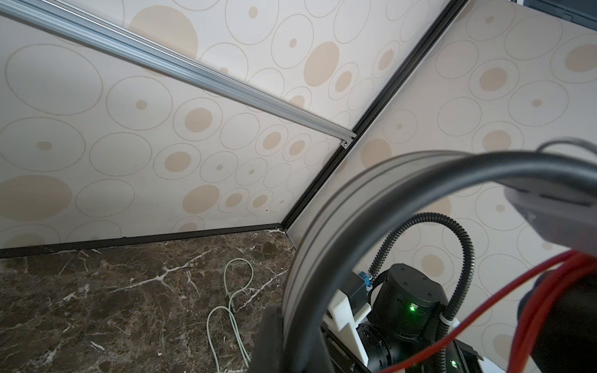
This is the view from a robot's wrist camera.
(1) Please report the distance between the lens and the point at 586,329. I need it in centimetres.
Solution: 11.5 cm
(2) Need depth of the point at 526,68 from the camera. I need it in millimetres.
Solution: 646 mm
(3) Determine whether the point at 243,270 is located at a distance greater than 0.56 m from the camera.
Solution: yes
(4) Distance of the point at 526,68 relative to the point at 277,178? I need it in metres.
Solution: 0.715 m
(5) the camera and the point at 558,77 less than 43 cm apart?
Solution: no
